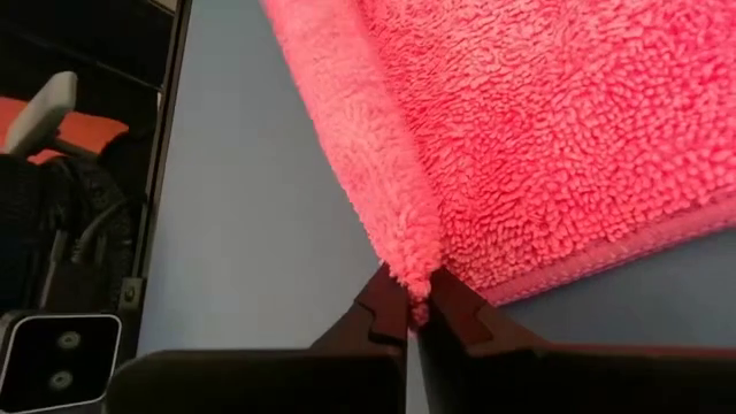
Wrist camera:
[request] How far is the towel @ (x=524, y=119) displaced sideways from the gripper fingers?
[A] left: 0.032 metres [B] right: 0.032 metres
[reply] B
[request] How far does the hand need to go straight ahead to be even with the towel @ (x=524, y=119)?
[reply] 0.008 metres
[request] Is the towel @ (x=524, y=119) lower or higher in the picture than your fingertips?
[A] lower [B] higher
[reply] B
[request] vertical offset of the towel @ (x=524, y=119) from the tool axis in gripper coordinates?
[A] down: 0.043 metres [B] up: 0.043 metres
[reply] B
